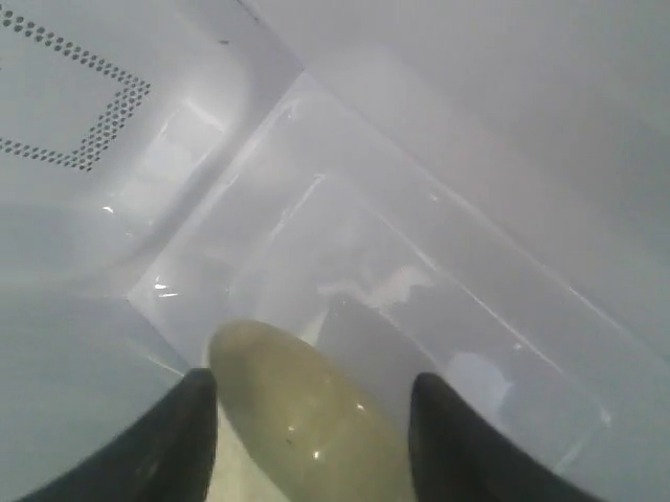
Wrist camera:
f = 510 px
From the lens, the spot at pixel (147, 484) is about 6 centimetres away.
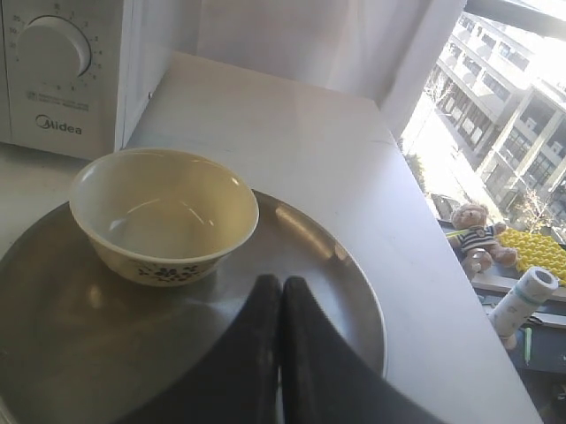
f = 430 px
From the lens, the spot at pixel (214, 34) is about 75 centimetres away.
